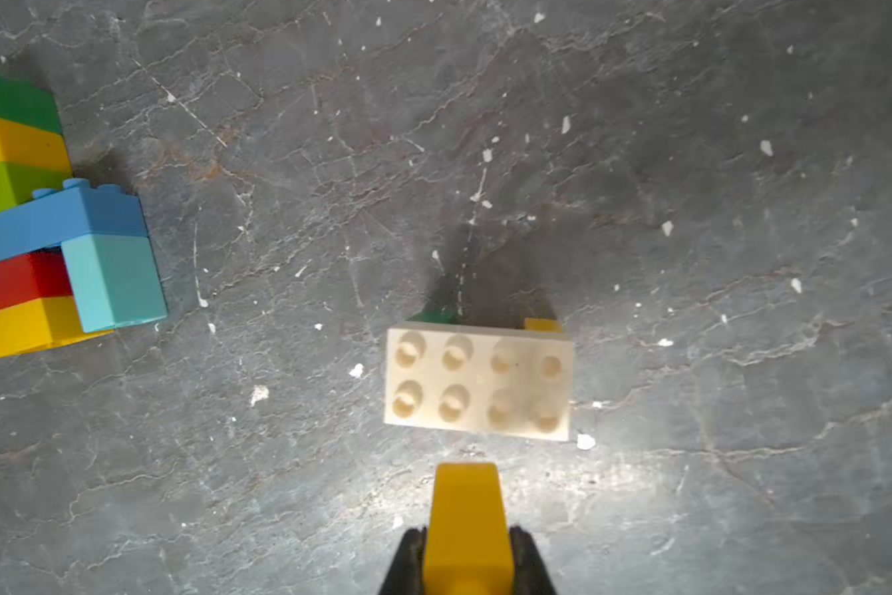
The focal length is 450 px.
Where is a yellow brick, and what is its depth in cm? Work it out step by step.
Pixel: (469, 570)
Opposite edges: (423, 578), (513, 578)
Span in pixels = 513 - 423 = 90 px
Actual span ≈ 1.5 cm
Depth = focal length × actual span / span in pixels = 450 × 1.5 / 90 = 7.5 cm
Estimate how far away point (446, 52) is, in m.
0.203
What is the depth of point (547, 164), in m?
0.202
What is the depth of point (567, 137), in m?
0.201
